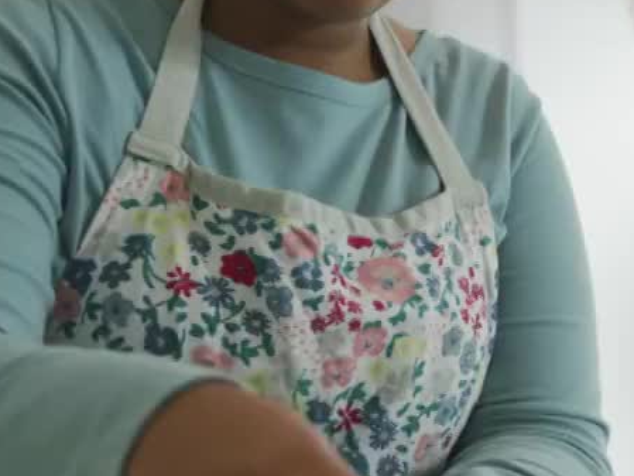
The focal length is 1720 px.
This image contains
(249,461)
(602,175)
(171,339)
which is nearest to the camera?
(249,461)

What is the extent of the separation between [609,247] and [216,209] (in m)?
5.67

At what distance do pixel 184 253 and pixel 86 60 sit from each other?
0.14m

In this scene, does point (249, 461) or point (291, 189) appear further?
point (291, 189)

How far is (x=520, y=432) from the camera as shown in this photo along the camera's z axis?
1212 millimetres

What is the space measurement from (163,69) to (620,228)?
224 inches

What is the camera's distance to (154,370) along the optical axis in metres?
0.67

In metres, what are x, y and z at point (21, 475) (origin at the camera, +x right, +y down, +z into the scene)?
(-0.12, 0.10, 0.70)

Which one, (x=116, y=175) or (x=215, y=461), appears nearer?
(x=215, y=461)

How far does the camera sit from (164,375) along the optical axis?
66 cm

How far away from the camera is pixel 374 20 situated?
129cm

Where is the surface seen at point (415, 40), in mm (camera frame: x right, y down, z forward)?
(76, -152, 1336)

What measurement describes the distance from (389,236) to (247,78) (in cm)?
15

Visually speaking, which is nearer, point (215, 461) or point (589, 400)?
point (215, 461)

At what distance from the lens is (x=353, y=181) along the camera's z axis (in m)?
1.22

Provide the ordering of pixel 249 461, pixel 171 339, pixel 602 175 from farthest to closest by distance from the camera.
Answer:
pixel 602 175 → pixel 171 339 → pixel 249 461

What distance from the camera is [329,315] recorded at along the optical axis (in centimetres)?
113

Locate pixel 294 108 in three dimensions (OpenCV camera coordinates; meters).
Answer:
(-0.02, -0.09, 1.22)

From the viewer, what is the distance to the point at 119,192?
1106 mm

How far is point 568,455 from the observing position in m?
1.18

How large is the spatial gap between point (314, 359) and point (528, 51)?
18.6 feet

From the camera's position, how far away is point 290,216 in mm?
1137

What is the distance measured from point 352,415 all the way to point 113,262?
0.20 m
